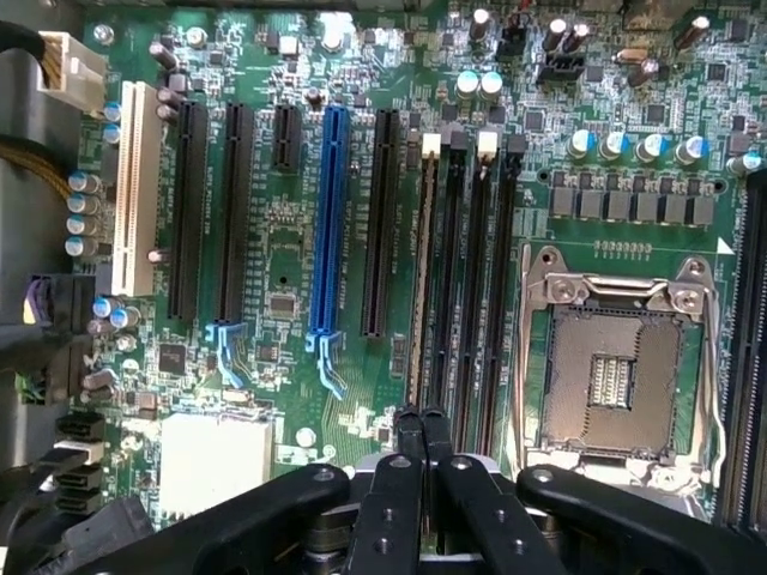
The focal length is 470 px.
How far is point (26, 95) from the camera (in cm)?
18.8
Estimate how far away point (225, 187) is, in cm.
19.0
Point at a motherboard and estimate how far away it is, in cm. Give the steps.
Position in the image: (467, 209)
Edge pixels: (76, 265), (736, 258)
Apparent size = √((736 - 76)² + (265 - 258)²) = 660 px
Actual size ≈ 27.2 cm
Distance = focal length · actual size / apparent size = 470 · 27.2 / 660 = 19.4 cm
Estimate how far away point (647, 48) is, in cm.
18.0
